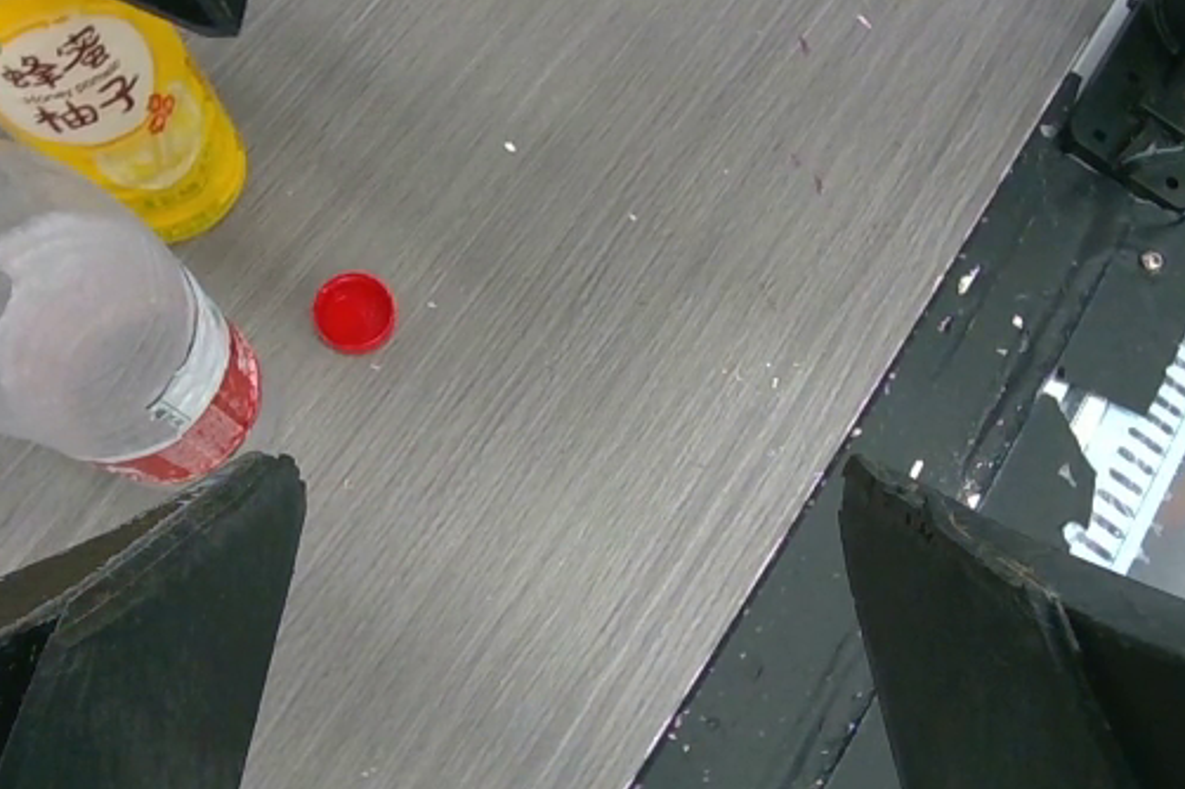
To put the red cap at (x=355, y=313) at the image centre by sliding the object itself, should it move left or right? right
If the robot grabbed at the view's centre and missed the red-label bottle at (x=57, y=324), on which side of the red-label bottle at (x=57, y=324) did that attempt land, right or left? right
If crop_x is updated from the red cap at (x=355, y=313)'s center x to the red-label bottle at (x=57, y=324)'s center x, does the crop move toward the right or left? left
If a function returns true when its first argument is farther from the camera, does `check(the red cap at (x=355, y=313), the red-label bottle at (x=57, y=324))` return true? yes
